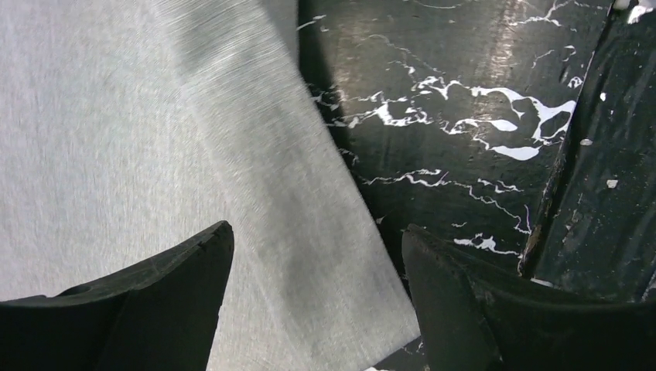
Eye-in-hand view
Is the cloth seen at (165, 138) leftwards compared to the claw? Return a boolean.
true

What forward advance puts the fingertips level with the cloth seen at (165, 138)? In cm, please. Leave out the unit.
11.1

